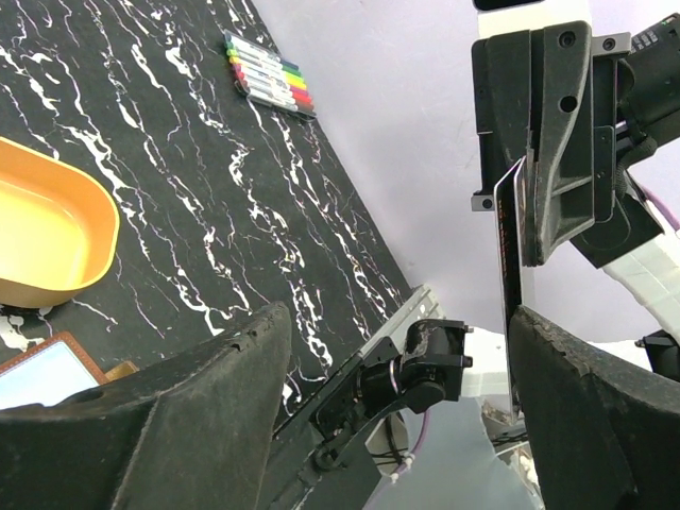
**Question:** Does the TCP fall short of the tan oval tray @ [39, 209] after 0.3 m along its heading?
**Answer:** no

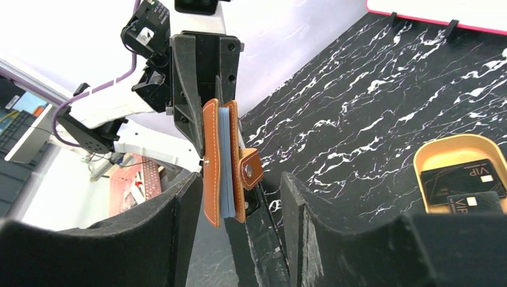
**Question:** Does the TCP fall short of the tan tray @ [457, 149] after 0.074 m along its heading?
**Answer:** yes

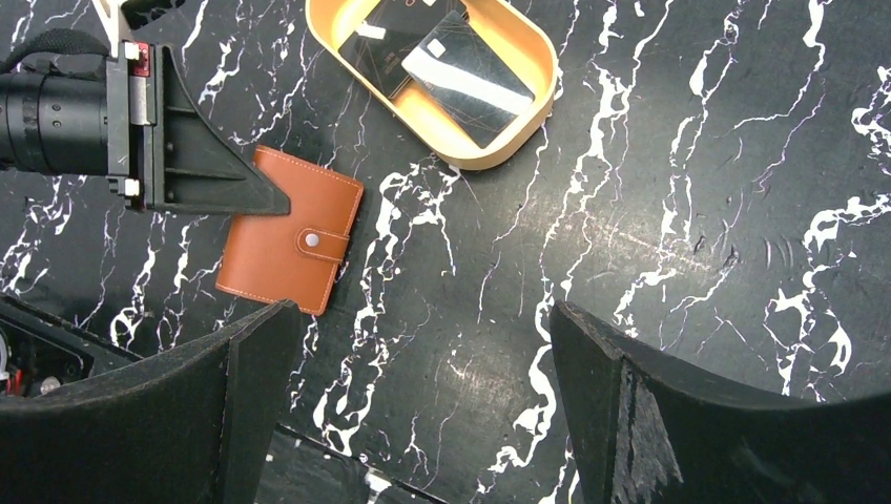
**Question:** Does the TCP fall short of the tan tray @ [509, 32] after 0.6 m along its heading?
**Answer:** no

